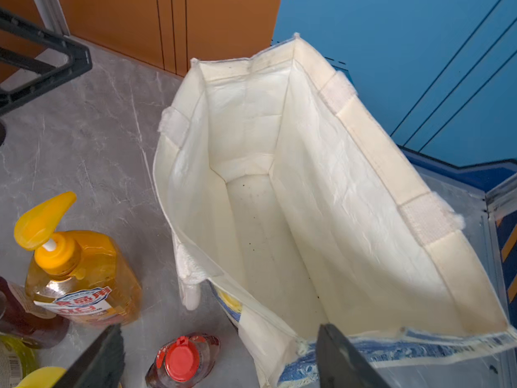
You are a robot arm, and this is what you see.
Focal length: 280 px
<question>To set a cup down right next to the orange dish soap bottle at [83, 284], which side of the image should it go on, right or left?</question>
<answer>left</answer>
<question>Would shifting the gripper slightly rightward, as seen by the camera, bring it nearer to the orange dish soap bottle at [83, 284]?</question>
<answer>no</answer>
